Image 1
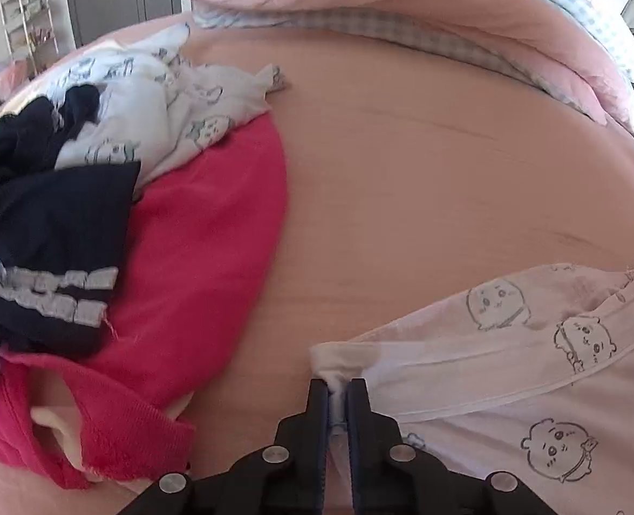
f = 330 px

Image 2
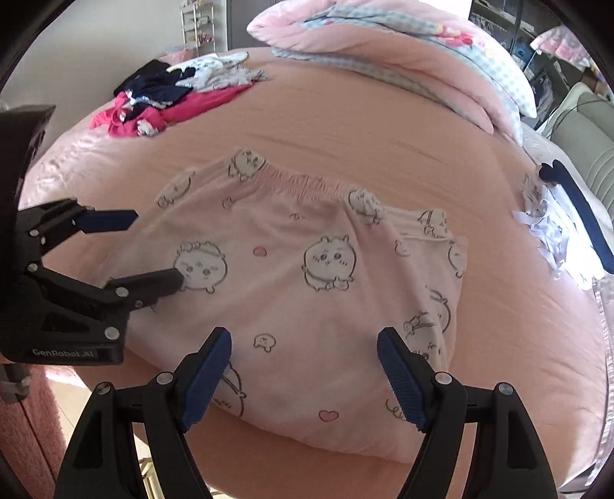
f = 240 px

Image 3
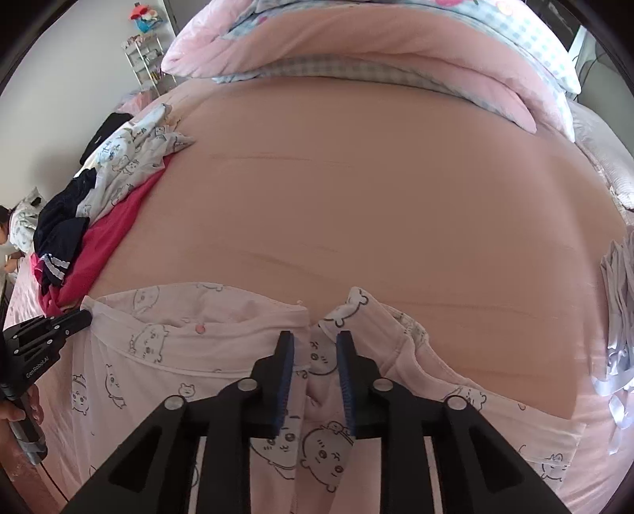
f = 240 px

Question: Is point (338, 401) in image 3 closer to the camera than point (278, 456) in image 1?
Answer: No.

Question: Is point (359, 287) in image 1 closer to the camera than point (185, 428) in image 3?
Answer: No.

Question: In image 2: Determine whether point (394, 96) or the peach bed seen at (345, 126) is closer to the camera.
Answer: The peach bed seen at (345, 126).

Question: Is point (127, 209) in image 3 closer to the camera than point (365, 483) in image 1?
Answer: No.

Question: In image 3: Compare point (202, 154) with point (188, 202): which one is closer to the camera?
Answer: Point (188, 202).

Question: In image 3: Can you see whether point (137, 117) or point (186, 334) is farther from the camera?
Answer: Point (137, 117).

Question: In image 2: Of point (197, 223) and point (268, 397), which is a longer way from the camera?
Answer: Point (197, 223).

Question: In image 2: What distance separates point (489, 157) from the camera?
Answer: ~33.7 centimetres.

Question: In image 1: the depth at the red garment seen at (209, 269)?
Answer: ~13.8 centimetres.

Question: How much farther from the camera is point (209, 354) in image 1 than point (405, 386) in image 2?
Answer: 4.1 centimetres.

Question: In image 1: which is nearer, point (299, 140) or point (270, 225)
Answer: Point (270, 225).

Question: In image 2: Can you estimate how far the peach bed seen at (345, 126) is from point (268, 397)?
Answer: ~34.4 centimetres.

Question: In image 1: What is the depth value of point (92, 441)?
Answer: ~7.4 centimetres.

